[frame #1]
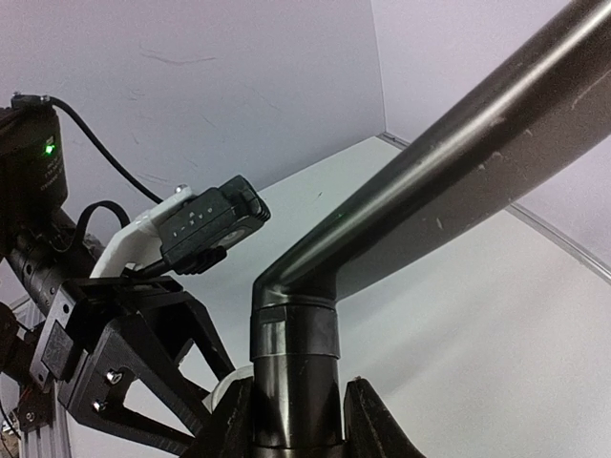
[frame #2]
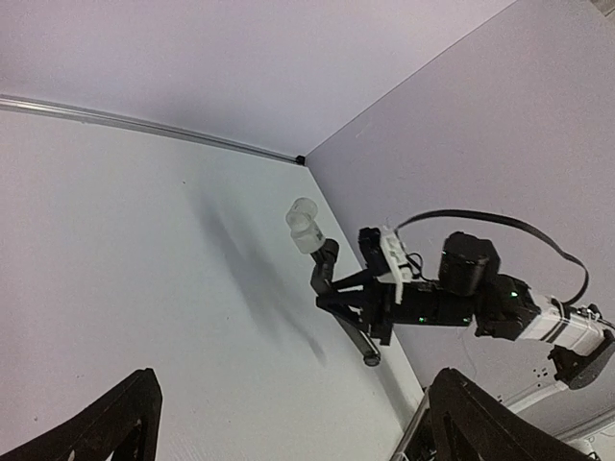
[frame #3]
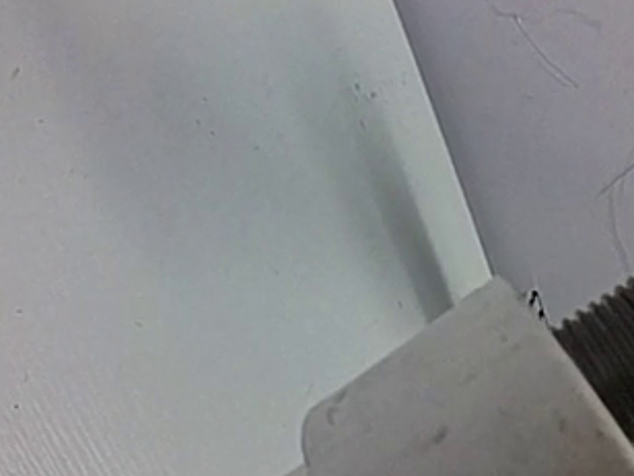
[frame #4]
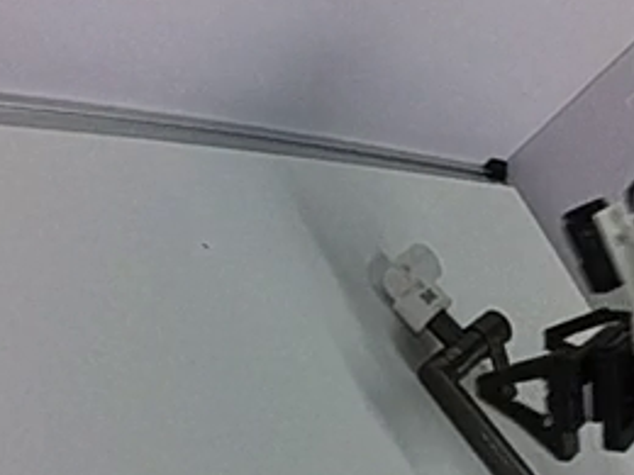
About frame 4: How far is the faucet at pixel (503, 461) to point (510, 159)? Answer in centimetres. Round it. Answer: 47 cm
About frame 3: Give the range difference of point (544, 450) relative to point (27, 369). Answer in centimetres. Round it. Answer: -20 cm
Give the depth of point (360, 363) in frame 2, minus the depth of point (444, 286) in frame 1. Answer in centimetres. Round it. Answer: 23 cm
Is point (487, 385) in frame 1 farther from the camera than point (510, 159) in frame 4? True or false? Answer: False
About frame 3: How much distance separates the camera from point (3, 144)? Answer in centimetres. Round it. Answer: 27 cm
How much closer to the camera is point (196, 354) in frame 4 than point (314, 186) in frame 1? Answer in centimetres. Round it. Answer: 8 cm
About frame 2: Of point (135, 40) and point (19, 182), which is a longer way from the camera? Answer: Point (135, 40)
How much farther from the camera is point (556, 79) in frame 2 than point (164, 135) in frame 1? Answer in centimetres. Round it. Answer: 8 cm
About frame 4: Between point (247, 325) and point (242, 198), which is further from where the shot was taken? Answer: Point (242, 198)
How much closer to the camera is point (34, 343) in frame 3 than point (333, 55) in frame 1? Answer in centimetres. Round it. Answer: 29 cm
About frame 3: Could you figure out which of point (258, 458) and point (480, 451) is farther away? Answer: Point (258, 458)
